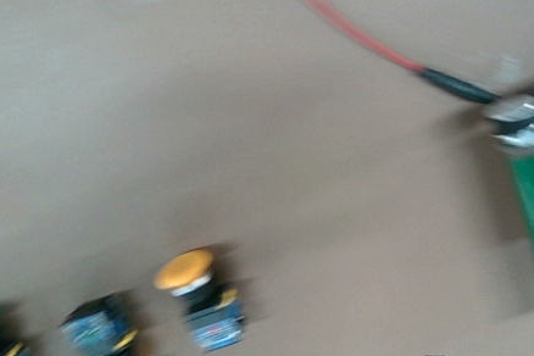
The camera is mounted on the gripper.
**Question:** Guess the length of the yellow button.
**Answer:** End to end, the yellow button spans about 4.8 cm.

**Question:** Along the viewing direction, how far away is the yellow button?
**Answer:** In this image, the depth of the yellow button is roughly 35.9 cm.

